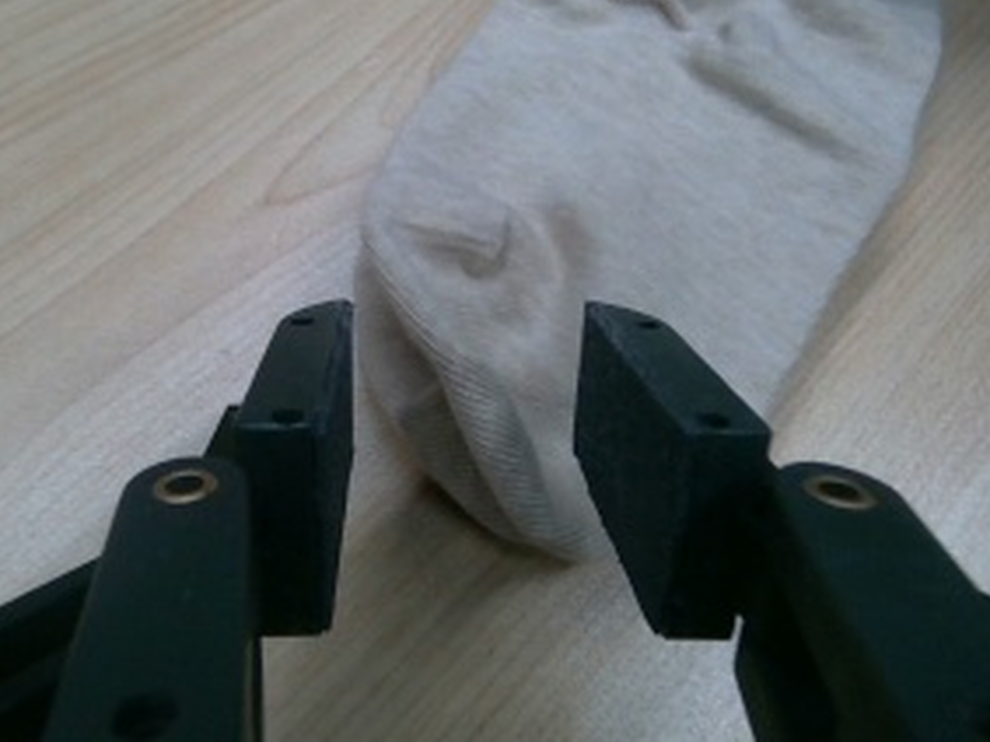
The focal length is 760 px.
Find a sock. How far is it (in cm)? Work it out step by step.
Location: (652, 166)
Edges: (446, 76), (830, 293)
Apparent size = √((830 - 446)² + (293 - 76)²) = 441 px
True size ≈ 8.2 cm
Depth = focal length · true size / apparent size = 760 · 8.2 / 441 = 14.1 cm
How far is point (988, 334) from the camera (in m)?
0.144
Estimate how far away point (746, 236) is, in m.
0.136
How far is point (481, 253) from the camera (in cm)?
11.9
